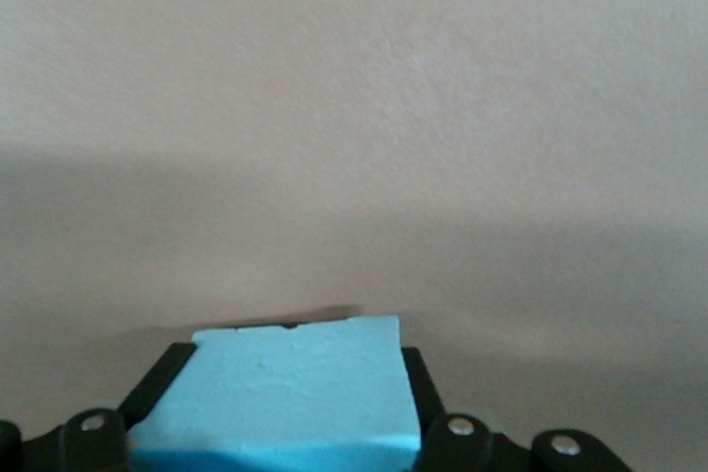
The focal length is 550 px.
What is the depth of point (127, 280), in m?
0.164
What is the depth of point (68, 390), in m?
0.164
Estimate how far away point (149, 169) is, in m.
0.163
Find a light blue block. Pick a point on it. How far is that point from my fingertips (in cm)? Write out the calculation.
Where the fingertips would meet: at (294, 387), depth ≈ 16.4 cm
Light blue block: at (277, 421), depth ≈ 10.8 cm
Ahead = object depth − fingertip depth = 10.8 − 16.4 = -5.6 cm
Right of the fingertips ≈ 0.0 cm
Down from the fingertips ≈ -1.4 cm
Straight-line distance = √(ahead² + right² + down²) = √((-5.6)² + 0.0² + (-1.4)²) = 5.8 cm
